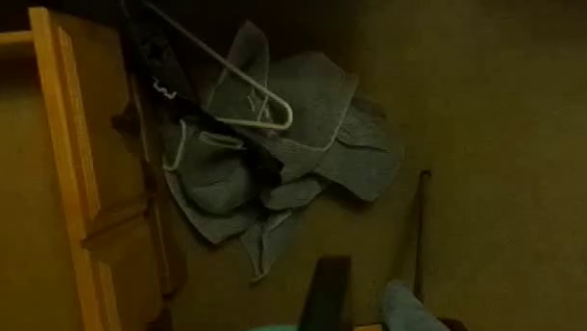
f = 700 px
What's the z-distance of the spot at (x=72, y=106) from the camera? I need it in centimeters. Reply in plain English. Roughly 59.3 centimetres from the viewpoint.
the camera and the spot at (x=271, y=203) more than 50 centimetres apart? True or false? true
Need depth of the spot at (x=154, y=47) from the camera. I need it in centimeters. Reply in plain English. Maybe 115.8 centimetres.
